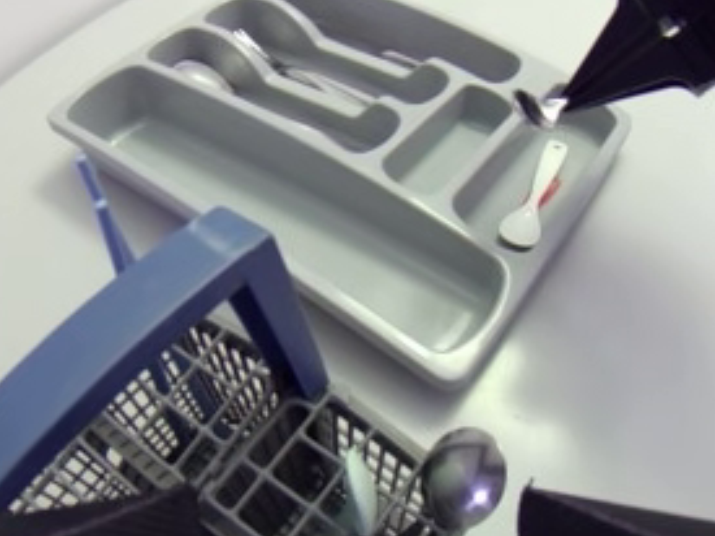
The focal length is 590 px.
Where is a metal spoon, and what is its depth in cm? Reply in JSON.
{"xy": [466, 472], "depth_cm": 16.3}
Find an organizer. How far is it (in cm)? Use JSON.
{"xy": [391, 141], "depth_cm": 36.3}
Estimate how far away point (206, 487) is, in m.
0.178
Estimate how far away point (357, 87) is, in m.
0.455
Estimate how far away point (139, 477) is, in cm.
18.6
